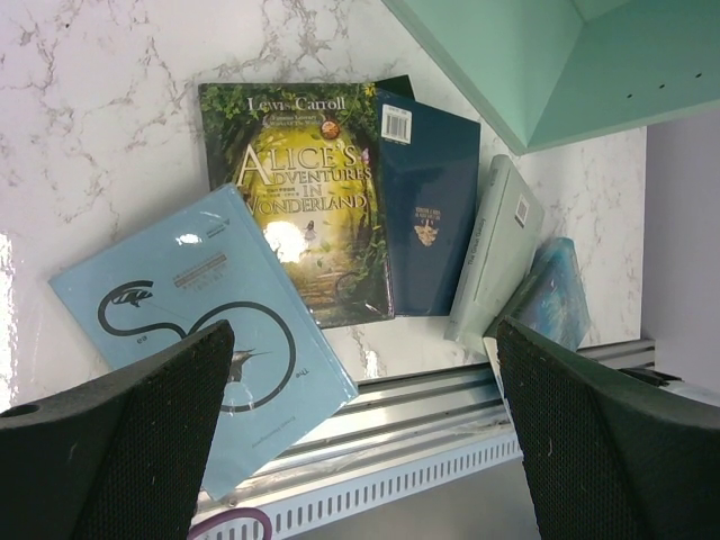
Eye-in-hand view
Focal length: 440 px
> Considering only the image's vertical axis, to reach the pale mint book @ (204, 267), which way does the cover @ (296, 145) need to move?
Down.
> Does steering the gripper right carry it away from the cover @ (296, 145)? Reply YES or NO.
YES.
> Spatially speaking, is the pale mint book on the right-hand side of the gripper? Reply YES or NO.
NO.
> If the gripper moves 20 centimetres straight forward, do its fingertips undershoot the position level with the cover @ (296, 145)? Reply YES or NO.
YES.
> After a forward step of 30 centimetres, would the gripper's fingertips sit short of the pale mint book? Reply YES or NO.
NO.
